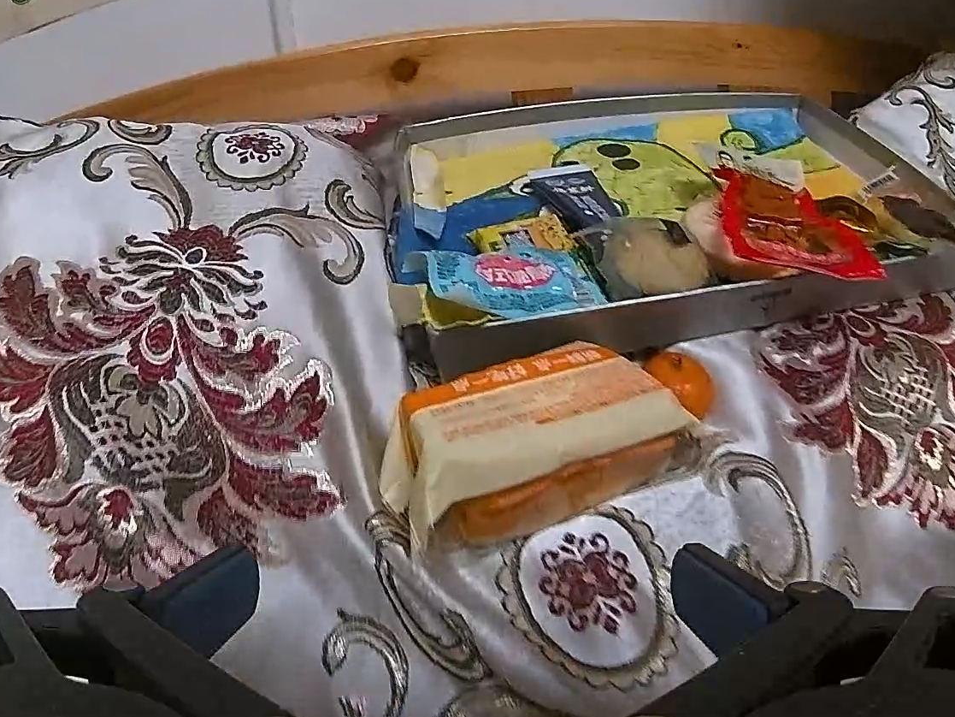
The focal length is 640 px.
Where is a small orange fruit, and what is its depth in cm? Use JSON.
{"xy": [678, 371], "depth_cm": 27.4}
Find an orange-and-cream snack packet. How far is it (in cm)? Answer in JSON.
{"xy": [502, 453], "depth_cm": 22.3}
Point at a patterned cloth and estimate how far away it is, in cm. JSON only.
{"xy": [122, 356], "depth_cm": 22.8}
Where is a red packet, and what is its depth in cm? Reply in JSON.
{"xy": [773, 224], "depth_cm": 31.1}
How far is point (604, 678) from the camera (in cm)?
19.9
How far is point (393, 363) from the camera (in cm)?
29.1
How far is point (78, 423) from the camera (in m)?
0.205
